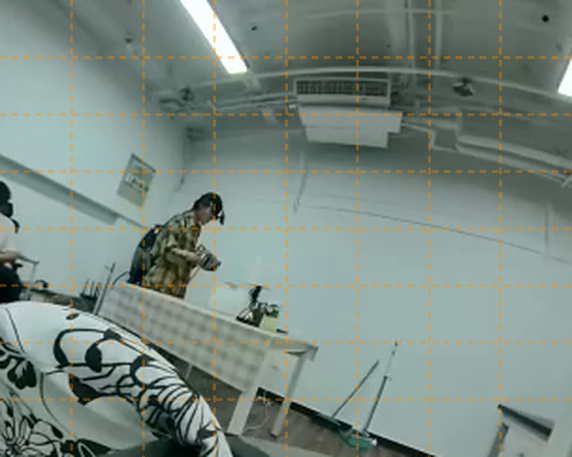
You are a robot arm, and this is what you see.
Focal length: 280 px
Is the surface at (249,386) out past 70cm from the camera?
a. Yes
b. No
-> a
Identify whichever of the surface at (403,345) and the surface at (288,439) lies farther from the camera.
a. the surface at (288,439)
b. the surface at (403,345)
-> b
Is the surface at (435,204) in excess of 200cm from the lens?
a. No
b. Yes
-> b
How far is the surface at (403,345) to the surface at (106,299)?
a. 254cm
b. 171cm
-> a
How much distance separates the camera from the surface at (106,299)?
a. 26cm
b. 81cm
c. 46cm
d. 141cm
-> d
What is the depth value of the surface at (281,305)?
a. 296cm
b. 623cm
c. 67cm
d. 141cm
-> a
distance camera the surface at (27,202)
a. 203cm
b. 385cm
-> a
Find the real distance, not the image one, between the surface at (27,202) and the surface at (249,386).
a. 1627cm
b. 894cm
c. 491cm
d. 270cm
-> d
